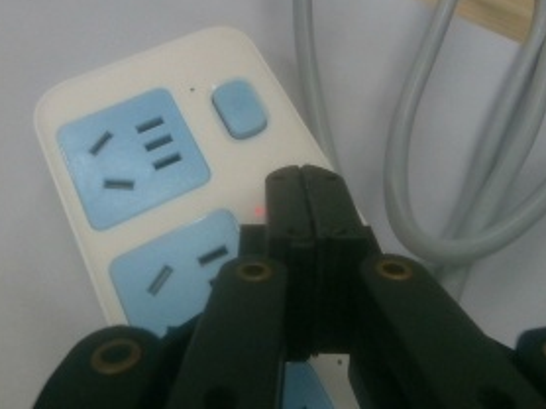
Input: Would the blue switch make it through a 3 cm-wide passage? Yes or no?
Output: Yes.
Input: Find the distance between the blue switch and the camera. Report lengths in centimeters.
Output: 12.2 cm.
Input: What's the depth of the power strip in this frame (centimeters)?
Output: 11.7 cm.
